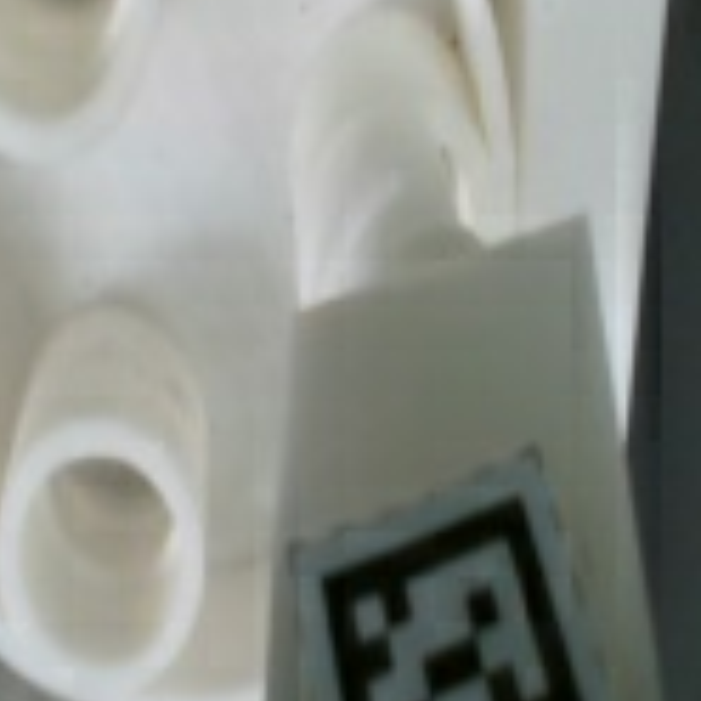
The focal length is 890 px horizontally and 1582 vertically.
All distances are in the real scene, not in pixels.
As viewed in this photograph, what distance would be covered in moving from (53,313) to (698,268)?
124mm

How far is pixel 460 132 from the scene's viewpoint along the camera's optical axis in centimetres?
13.8

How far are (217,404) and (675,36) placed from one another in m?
0.093

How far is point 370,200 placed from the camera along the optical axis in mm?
108

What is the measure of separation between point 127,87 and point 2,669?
0.284ft

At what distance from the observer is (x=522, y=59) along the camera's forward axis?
131mm

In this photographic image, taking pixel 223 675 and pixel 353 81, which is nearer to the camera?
pixel 353 81

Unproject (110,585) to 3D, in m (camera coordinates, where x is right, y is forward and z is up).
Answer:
(-0.044, 0.166, -0.024)

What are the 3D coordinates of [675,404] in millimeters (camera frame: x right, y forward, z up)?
(69, 187, -6)

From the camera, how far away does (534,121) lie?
13.4cm

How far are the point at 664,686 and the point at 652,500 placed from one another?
33mm

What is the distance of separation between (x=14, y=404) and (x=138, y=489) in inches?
0.95

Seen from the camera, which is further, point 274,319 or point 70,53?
point 274,319

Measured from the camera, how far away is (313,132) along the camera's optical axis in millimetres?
146

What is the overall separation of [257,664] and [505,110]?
7.4 cm

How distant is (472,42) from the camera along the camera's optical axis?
133mm

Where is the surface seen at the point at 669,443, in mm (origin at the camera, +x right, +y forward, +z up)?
(69, 190, -11)

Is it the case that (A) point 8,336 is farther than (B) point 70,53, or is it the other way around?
(A) point 8,336

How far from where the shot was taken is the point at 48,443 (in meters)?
0.145

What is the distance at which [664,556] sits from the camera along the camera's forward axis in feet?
0.655

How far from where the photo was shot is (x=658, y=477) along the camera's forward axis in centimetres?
19.3
